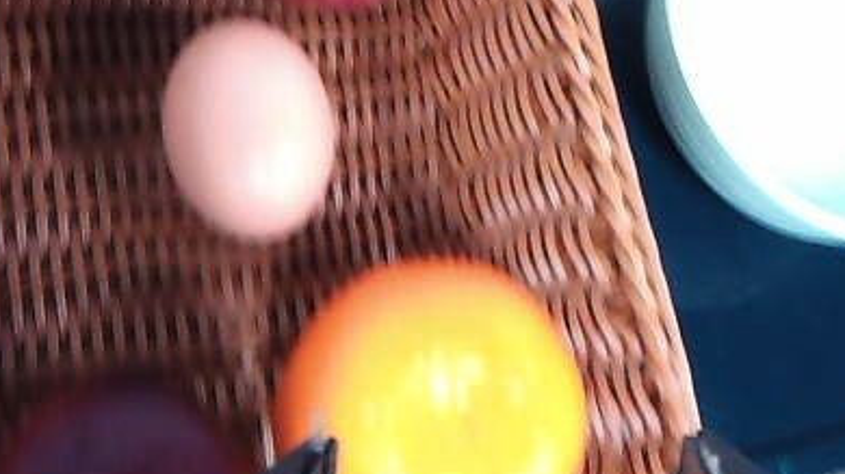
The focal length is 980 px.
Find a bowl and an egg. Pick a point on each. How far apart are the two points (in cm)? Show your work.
Bowl: at (841, 61), depth ≈ 37.6 cm
Egg: at (248, 120), depth ≈ 25.1 cm
Offset in the image plane ≈ 19.5 cm
Depth offset = 37.6 - 25.1 = 12.5 cm
Distance = √(offset in the image plane² + depth offset²) = √(19.5² + 12.5²) = 23.2 cm
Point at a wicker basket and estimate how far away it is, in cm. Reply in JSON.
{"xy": [3, 241], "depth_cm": 25.9}
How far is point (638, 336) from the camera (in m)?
0.27
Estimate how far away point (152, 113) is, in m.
0.28
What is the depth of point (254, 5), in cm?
30.1
